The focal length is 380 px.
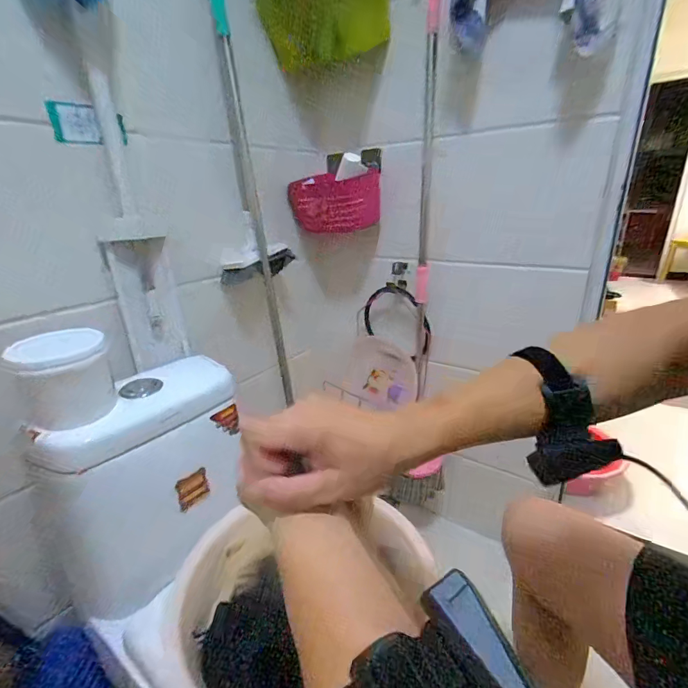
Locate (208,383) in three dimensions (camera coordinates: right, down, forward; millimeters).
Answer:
(-269, 78, 750)

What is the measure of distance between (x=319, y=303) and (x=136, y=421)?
61.8cm

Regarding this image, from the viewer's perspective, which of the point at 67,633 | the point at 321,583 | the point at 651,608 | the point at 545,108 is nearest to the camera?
the point at 321,583

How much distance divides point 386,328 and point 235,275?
1.546 feet

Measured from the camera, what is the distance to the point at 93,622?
2.000ft

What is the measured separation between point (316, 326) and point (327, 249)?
0.233 metres

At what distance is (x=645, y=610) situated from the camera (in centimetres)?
49.1

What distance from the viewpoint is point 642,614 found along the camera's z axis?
49.0cm

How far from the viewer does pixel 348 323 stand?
1181 millimetres

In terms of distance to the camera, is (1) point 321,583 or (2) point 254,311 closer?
(1) point 321,583

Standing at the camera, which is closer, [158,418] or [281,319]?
[158,418]

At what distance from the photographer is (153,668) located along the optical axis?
57.4cm

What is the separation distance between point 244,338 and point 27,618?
2.232ft

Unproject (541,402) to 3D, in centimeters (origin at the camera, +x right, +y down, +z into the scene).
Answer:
(16.7, 4.9, 32.0)

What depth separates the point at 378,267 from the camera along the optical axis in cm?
115.3

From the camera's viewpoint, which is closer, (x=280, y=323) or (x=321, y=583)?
(x=321, y=583)

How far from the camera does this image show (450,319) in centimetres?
103.9

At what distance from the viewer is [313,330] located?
115.8 cm

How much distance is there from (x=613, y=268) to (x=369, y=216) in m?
0.592

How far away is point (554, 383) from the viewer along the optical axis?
1.053ft

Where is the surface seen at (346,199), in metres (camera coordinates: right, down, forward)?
(0.008, -0.389, 1.019)

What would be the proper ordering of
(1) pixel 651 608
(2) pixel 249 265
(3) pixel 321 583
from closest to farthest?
(3) pixel 321 583
(1) pixel 651 608
(2) pixel 249 265

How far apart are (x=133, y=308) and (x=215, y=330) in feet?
0.875
